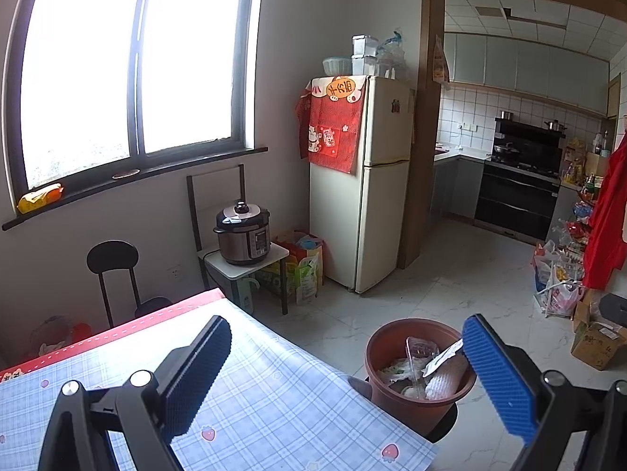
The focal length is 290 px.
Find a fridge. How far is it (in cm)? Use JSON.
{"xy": [356, 211], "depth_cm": 169.4}
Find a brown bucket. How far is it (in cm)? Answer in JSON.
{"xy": [385, 347], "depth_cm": 66.3}
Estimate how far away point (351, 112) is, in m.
1.494
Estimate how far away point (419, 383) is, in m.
0.584
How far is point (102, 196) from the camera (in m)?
0.952
